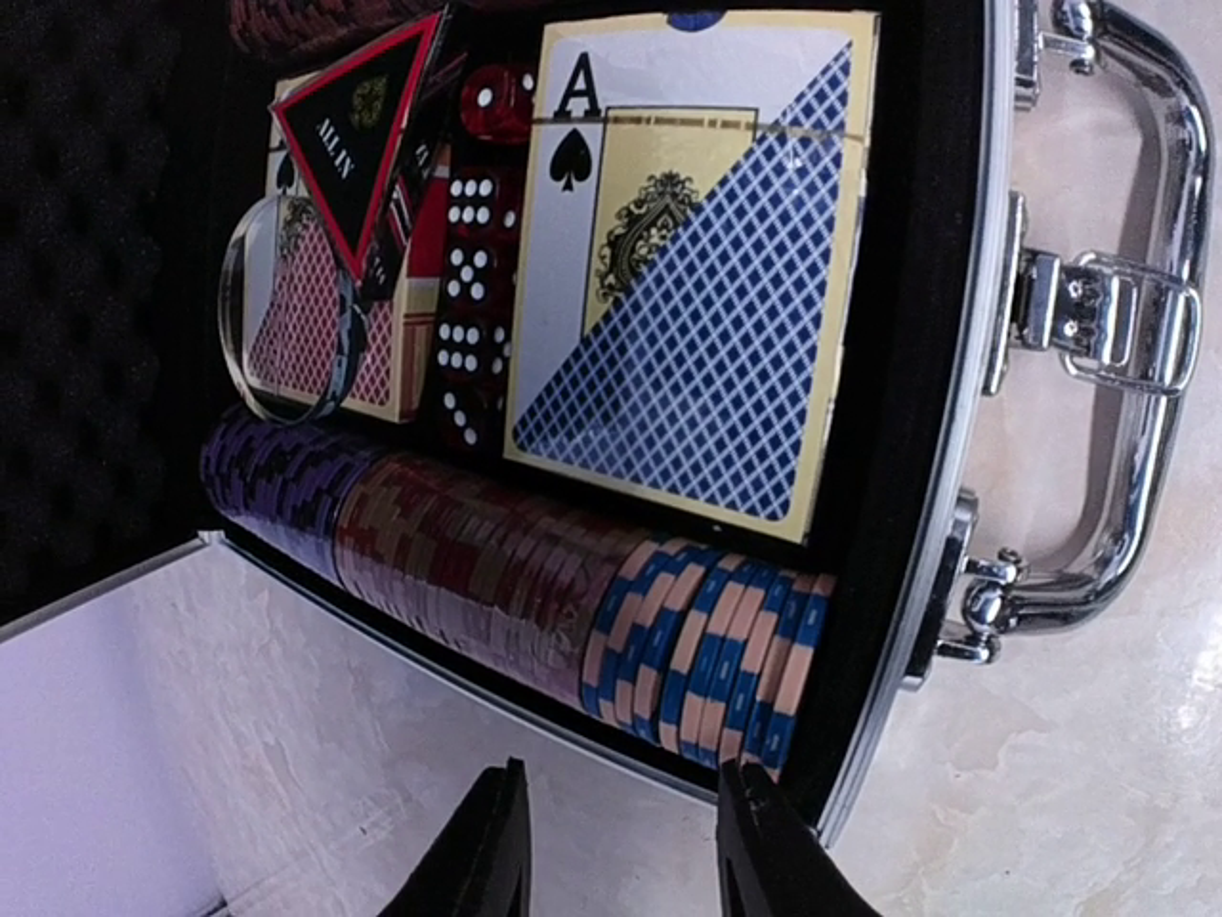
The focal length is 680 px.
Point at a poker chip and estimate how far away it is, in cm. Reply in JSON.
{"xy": [694, 562], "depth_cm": 11.6}
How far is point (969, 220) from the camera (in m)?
0.081
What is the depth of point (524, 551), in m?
0.125
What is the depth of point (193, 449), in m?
0.185
